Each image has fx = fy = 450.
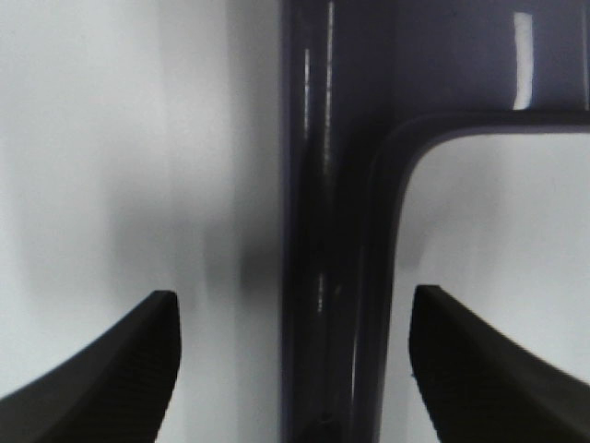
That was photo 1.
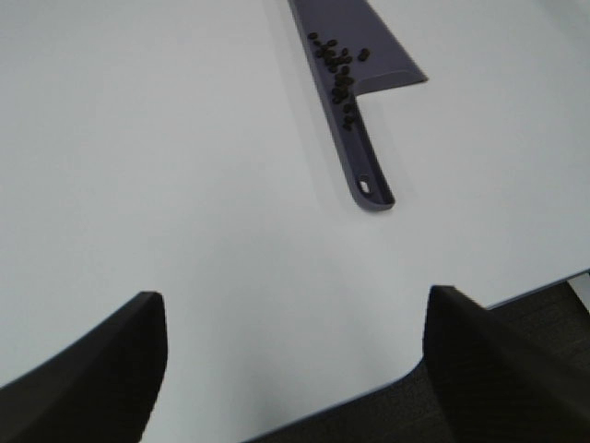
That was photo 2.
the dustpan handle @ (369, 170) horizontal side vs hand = right
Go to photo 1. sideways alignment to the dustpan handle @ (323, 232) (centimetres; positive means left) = -0.9
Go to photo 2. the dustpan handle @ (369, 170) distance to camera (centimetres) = 40.0
